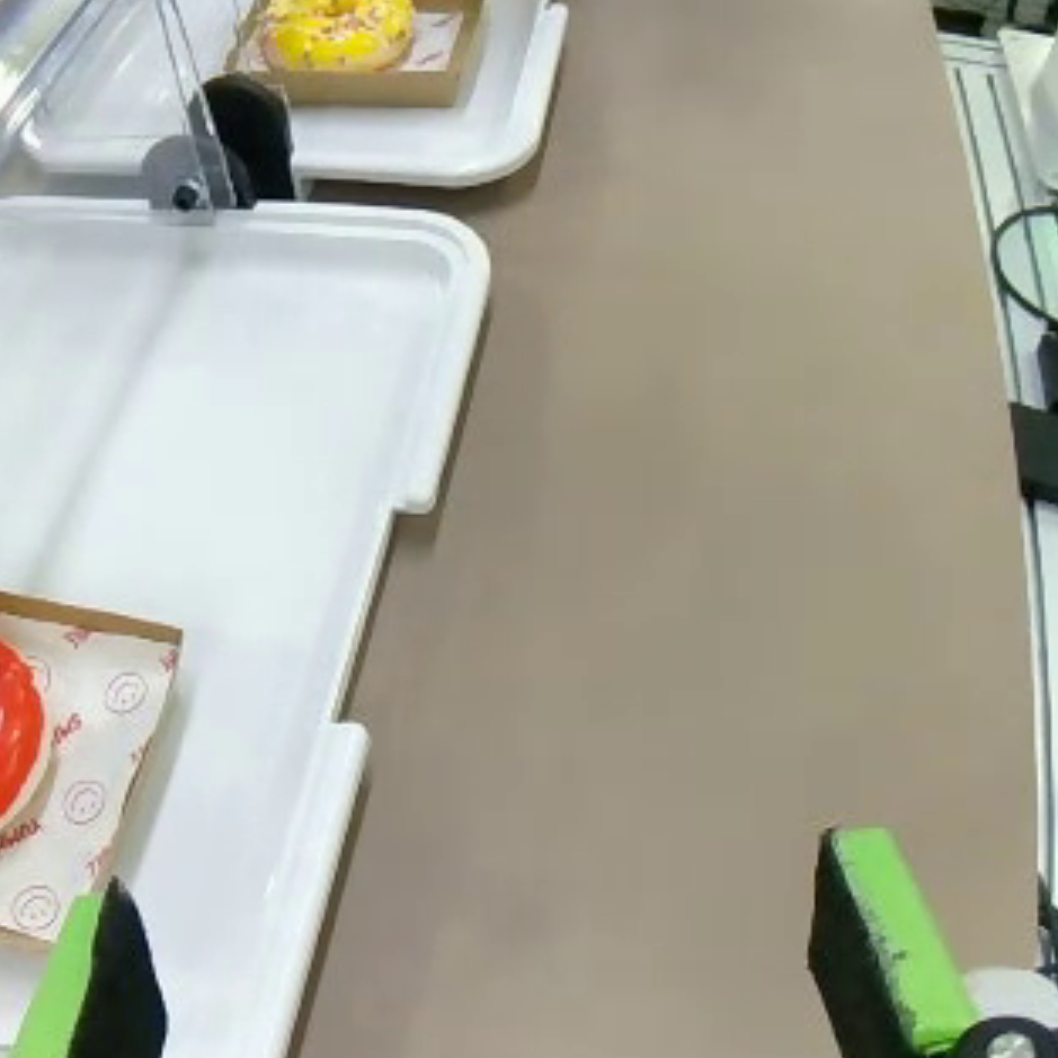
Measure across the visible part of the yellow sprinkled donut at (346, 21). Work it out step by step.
Physical size ≈ 9.2 cm
Opposite edges: (261, 20), (414, 20)
Size in pixels = 414 − 261 = 153 px
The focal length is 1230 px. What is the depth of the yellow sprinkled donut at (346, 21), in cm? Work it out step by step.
Distance from the camera = focal length × physical size ÷ size in pixels = 1230 × 9.2 ÷ 153 = 74.0 cm
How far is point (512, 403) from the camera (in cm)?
54.6
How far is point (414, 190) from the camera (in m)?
0.642
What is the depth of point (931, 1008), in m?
0.095
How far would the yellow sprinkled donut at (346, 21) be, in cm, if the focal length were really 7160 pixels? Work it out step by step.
Distance from the camera = focal length × physical size ÷ size in pixels = 7160 × 9.2 ÷ 153 = 430.5 cm
